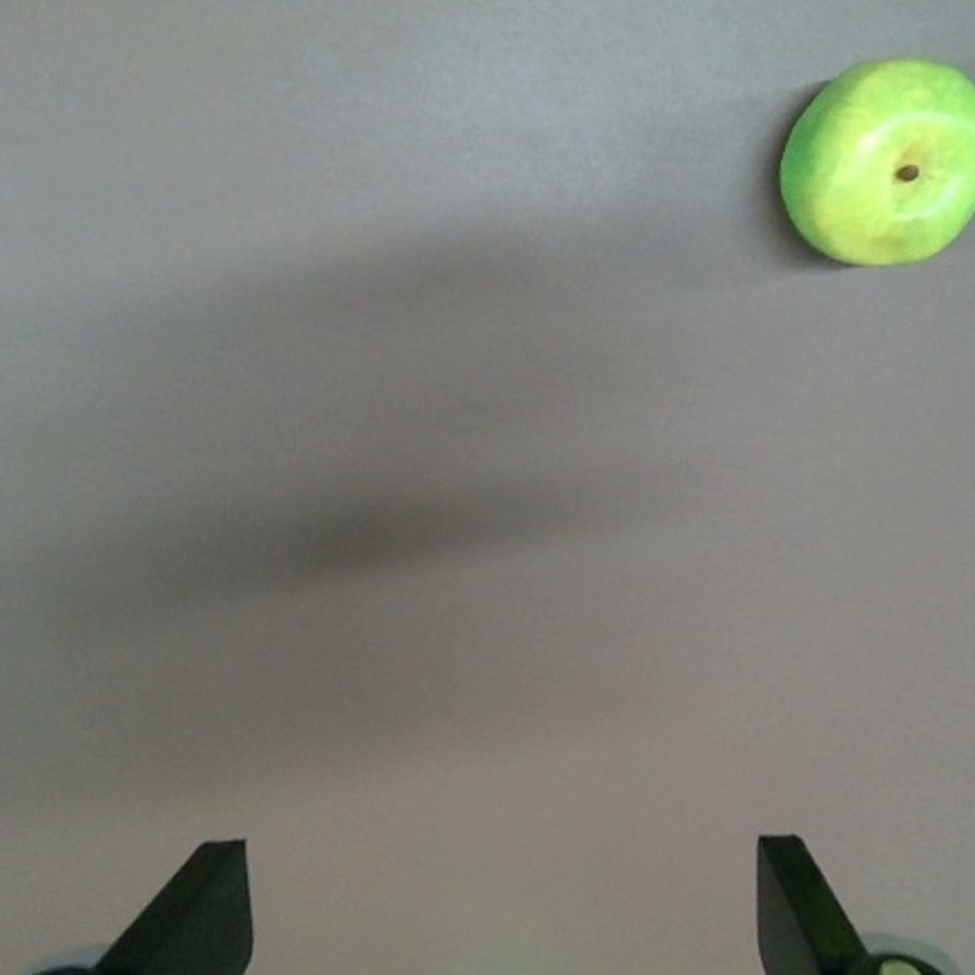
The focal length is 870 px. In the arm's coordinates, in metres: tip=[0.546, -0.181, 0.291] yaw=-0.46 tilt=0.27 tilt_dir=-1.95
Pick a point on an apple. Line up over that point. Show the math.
Apple: at (889, 163)
Spot straight below the gripper: (519, 437)
Gap right in the image ≈ 0.148 m
Gap up in the image ≈ 0.126 m
Image right, in the arm's axes = (cos(yaw), sin(yaw)) = (cos(-0.46), sin(-0.46)) = (0.896, -0.444)
Image up, in the arm's axes = (-sin(yaw), cos(yaw)) = (0.444, 0.896)
Move = gap right · image right + gap up · image up = 0.148 · (0.896, -0.444) + 0.126 · (0.444, 0.896) = (0.189, 0.047) m
Target = tip + move = (0.546, -0.181) + (0.189, 0.047) = (0.735, -0.134) m
Distance to move = √(0.189² + 0.047²) = 0.195 m
Already lined up (within 0.02 m)? 0.195 ≥ 0.02, so no
